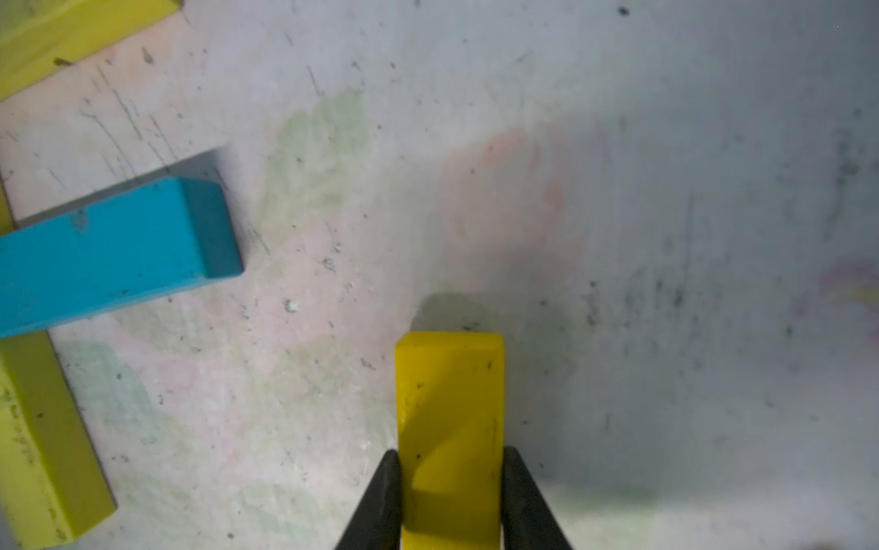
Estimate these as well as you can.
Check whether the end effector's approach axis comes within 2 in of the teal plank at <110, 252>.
Nope

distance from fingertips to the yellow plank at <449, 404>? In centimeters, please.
The yellow plank at <449, 404> is 2.5 cm away.

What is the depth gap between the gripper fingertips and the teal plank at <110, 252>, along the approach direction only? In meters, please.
About 0.027 m, forward only.

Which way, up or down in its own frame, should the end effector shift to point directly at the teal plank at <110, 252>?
You'd move up.

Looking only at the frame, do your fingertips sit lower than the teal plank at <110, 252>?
Yep.

